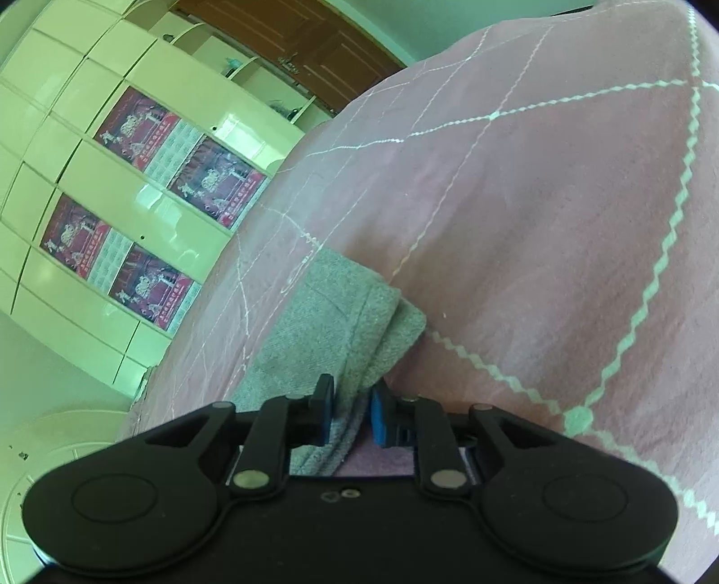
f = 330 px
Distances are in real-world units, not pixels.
I'm wondering how far the point at (154, 95) is from the point at (91, 300). Answer: 1.29 metres
What is the depth value of the point at (560, 127)? Answer: 0.15 metres
How long would a straight line from the point at (434, 29) to the point at (560, 127) be? Answer: 2.55 metres
For this image, determine the depth of the point at (497, 228). Answer: 0.15 metres
What's the z-distance of the point at (78, 193) from the camera? Answer: 1.39 metres
Find the depth of the point at (434, 29). Answer: 1.86 metres
So how far away from us is the point at (157, 139) in this picture? Answer: 1.53 metres
